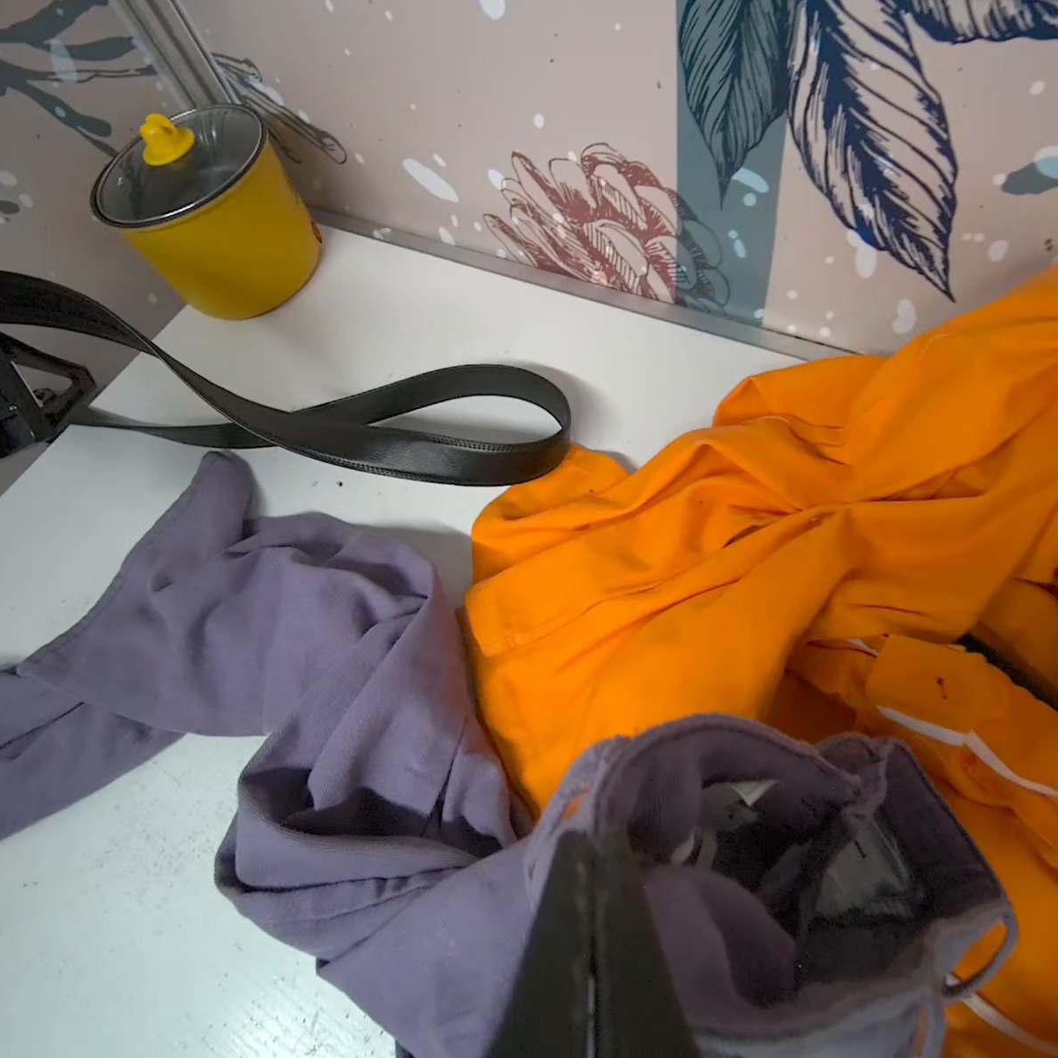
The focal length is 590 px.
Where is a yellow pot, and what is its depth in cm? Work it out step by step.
Position in the image: (199, 196)
Endpoints: (159, 272), (273, 150)
Span in pixels = sqrt((273 - 159)^2 + (272 - 150)^2) = 167 px
Physical span: about 15.4 cm
Distance = focal length * physical span / span in pixels = 590 * 15.4 / 167 = 54.4 cm
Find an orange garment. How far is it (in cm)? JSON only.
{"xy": [927, 494], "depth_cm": 34.8}
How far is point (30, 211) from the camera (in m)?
0.57
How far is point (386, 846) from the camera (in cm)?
31.7
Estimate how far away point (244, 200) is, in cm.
55.0
